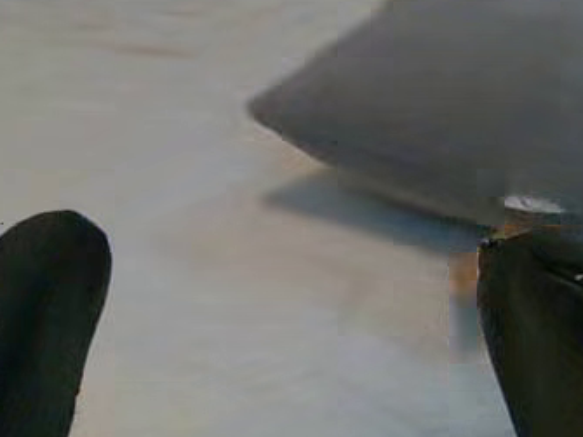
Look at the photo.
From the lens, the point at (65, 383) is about 0.081 m away.
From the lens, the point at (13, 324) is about 0.069 m away.
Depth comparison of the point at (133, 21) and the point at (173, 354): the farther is the point at (133, 21).
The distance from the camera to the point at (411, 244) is 0.465 m.
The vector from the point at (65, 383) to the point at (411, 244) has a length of 0.397 m.
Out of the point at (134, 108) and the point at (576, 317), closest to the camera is the point at (576, 317).
